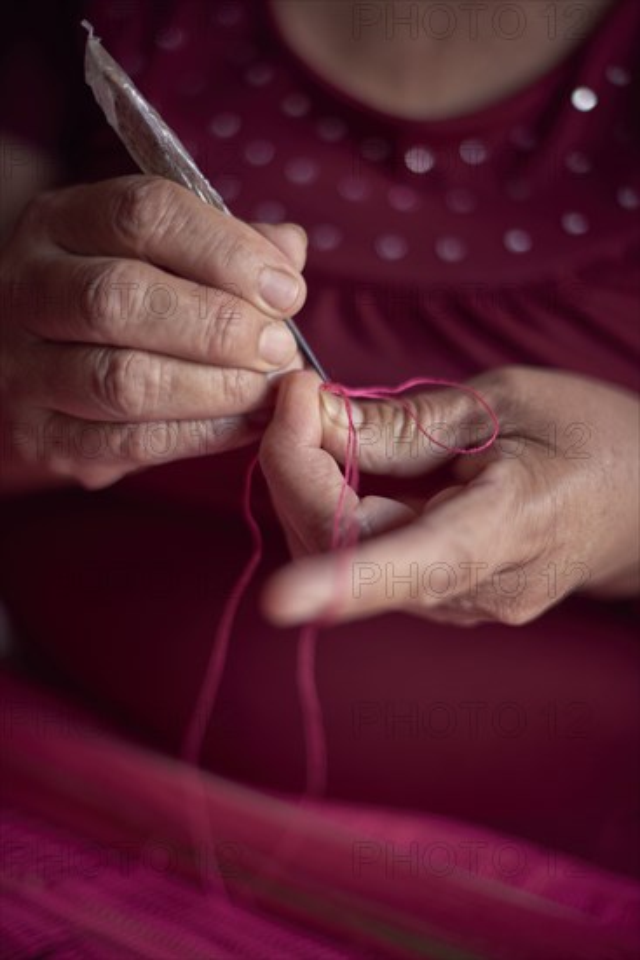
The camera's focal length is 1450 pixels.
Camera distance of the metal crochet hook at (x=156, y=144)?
The depth is 17.2in.

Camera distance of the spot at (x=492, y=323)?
The depth is 20.4in.

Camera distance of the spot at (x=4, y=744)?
The depth is 20.4in.

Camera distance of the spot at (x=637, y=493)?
The depth is 17.3in.

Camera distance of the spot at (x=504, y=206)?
The depth is 20.9in.

